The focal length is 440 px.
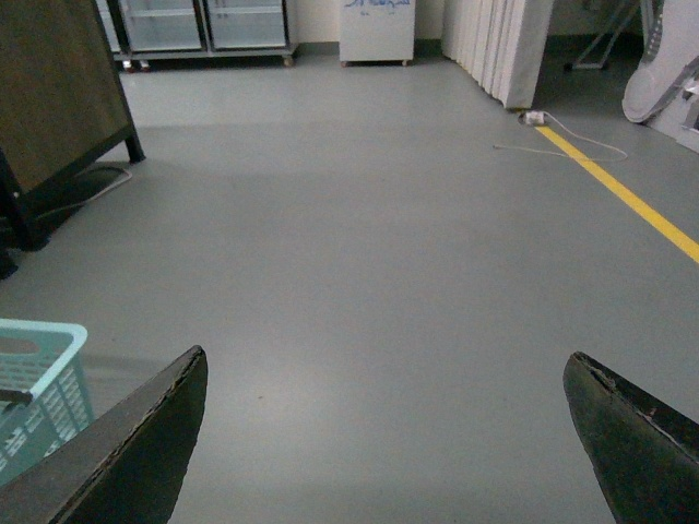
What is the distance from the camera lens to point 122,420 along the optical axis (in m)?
0.073

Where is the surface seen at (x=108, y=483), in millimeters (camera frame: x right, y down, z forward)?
(-36, 32, 65)

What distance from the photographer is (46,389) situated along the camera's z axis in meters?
0.514

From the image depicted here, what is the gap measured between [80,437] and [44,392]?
0.574m

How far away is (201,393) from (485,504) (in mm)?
603

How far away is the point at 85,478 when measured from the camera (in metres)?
0.062

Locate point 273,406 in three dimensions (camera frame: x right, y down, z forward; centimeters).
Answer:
(-12.7, 23.4, 72.7)

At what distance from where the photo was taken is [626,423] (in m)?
0.079

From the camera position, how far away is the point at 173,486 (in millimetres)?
84

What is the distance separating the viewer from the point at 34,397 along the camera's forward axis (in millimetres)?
494

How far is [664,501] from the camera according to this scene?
0.072m

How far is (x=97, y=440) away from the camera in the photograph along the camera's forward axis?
2.73 inches

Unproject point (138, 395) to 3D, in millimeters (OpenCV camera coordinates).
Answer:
(-38, 23, 77)

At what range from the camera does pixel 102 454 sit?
0.066m
